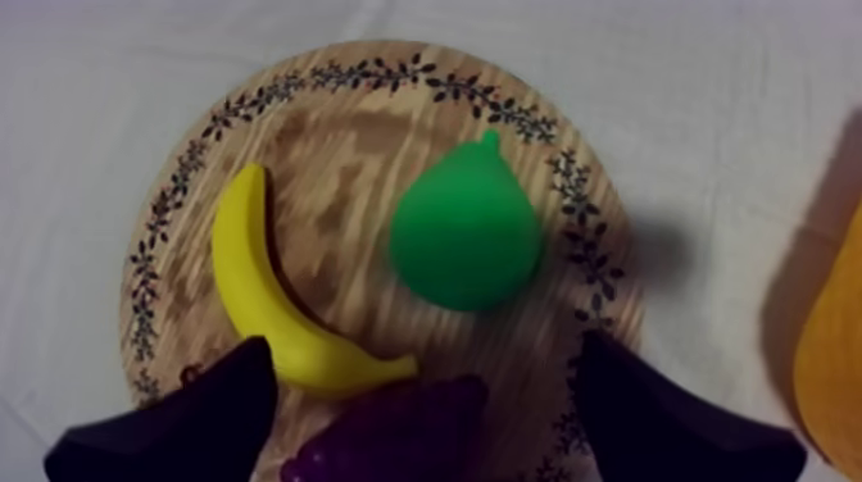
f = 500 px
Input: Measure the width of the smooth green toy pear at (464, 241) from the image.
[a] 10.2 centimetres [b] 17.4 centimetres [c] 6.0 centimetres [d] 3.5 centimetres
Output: c
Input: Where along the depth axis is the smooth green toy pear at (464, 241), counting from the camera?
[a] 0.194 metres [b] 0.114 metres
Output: a
